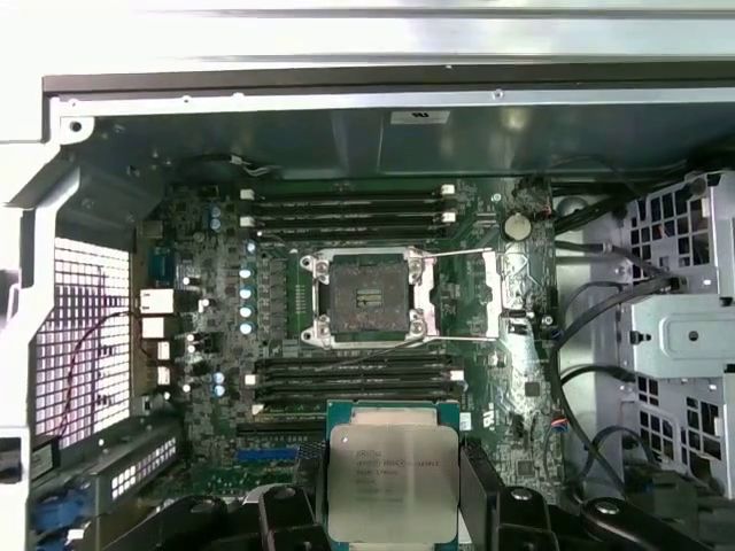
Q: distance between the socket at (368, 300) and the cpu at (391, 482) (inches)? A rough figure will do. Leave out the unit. 8
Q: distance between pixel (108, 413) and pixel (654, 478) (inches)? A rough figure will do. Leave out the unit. 13
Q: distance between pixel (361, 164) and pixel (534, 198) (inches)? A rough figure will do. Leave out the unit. 5
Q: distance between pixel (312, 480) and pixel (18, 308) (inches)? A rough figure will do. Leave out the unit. 7
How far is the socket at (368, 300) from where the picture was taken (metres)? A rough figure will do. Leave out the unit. 0.34
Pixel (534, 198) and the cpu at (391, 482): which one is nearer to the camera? cpu at (391, 482)
